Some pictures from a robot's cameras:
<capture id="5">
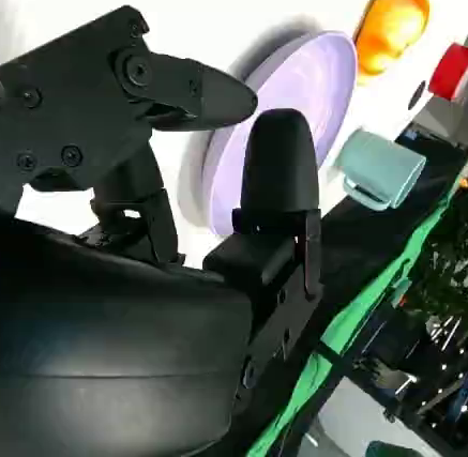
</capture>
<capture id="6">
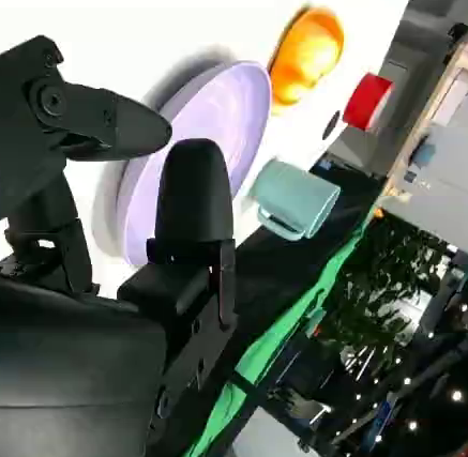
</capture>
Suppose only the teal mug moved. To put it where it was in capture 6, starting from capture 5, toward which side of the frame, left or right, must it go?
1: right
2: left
2
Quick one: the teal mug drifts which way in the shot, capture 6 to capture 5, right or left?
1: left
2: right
2
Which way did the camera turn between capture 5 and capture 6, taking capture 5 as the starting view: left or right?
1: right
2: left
1
